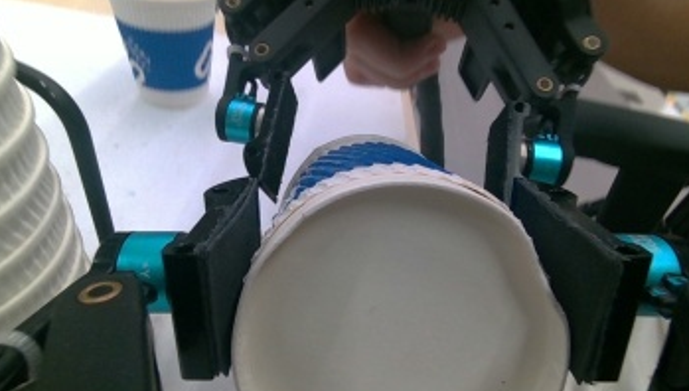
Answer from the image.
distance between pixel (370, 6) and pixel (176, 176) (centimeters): 19.9
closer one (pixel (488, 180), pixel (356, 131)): pixel (488, 180)
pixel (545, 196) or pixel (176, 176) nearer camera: pixel (545, 196)
